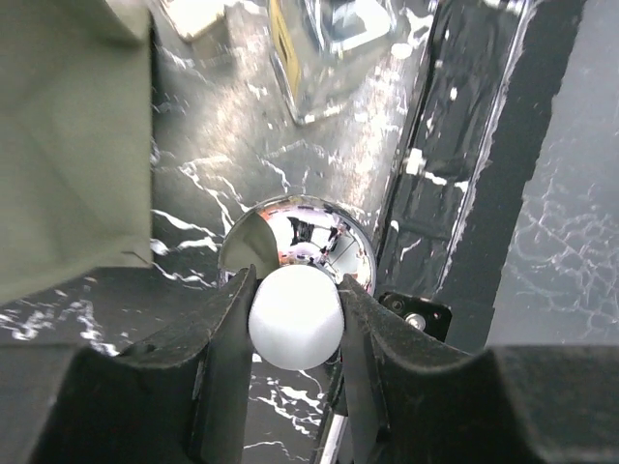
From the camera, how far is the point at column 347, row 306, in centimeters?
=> Roughly 11.4 cm from the viewpoint.
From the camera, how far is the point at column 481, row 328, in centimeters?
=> Roughly 36.2 cm from the viewpoint.
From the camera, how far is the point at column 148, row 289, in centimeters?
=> Roughly 33.4 cm from the viewpoint.
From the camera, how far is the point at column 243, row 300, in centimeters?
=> Roughly 11.7 cm from the viewpoint.
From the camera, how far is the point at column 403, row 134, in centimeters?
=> Roughly 33.8 cm from the viewpoint.
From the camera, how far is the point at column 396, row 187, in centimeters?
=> Roughly 34.3 cm from the viewpoint.
